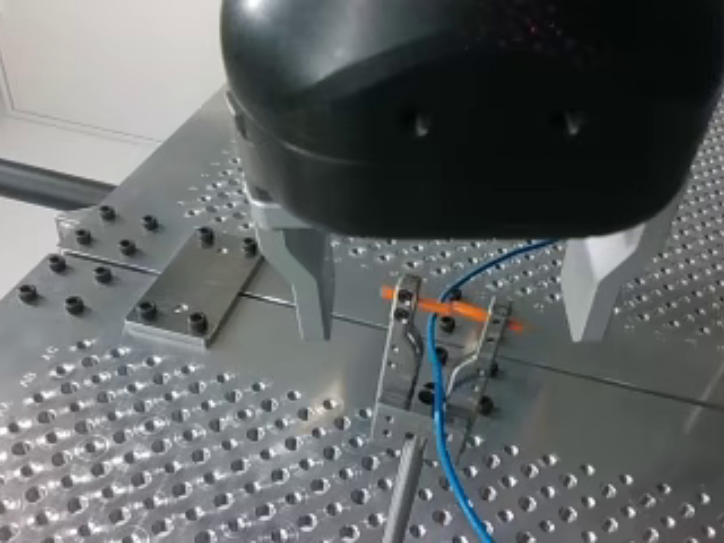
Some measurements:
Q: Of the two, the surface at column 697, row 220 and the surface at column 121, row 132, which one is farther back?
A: The surface at column 121, row 132 is farther.
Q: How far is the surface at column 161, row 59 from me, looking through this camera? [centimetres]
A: 171.5 cm from the camera.
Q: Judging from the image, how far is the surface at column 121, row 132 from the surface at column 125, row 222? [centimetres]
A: 150.8 cm
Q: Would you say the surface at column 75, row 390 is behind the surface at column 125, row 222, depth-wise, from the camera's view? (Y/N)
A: N
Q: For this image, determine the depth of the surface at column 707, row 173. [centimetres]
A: Estimated at 62.4 cm.
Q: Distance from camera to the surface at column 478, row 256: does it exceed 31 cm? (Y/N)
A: Y
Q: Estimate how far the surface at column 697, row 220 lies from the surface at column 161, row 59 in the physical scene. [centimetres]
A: Around 146.2 cm.
